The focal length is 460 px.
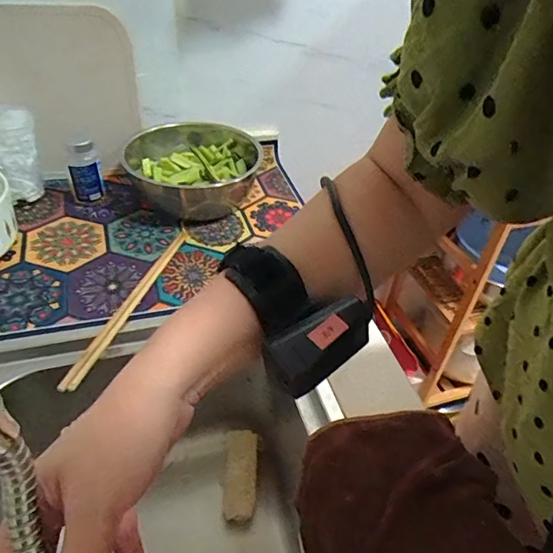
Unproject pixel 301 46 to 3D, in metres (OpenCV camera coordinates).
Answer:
(0.042, -0.382, 0.771)

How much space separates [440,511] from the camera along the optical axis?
0.400 m

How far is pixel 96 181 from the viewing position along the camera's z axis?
693mm

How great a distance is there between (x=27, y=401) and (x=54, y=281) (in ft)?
0.519

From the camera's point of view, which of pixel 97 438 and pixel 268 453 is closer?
pixel 97 438

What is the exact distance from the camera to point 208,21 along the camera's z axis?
0.734 m

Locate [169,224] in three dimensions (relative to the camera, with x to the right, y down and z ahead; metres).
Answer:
(-0.161, -0.078, 0.697)

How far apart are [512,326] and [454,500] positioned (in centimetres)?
16.2

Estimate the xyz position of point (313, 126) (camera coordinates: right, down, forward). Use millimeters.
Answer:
(68, -277, 858)

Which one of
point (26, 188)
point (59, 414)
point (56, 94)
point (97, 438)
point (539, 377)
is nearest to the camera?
point (97, 438)

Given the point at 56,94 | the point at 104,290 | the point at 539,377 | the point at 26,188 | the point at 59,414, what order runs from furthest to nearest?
the point at 56,94
the point at 26,188
the point at 104,290
the point at 59,414
the point at 539,377

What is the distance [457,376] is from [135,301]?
3.078 ft

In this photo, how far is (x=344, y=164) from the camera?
0.883 metres

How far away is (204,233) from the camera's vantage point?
681mm

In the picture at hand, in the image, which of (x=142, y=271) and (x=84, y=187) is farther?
(x=84, y=187)

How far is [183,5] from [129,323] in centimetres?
48.7

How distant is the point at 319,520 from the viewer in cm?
43.3

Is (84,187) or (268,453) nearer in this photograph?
(268,453)

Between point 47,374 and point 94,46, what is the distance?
486mm

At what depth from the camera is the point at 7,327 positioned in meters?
0.526

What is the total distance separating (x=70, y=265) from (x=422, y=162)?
482 mm

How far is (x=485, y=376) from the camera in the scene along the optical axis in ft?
1.567

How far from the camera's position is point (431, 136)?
0.839 feet
